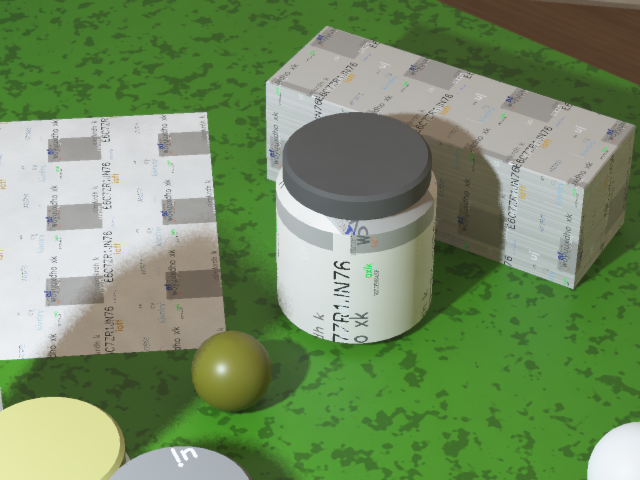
### What depth does the camera see the spot at (293, 31) at (cm)? Reply in plain English.
The spot at (293, 31) appears at a camera distance of 128.8 centimetres.

### What depth does the camera see the jar at (355, 228) at (cm)? Reply in plain English.
The jar at (355, 228) appears at a camera distance of 100.5 centimetres.

### What depth does the camera see the box at (485, 147) at (cm)? Reply in plain English.
The box at (485, 147) appears at a camera distance of 107.8 centimetres.

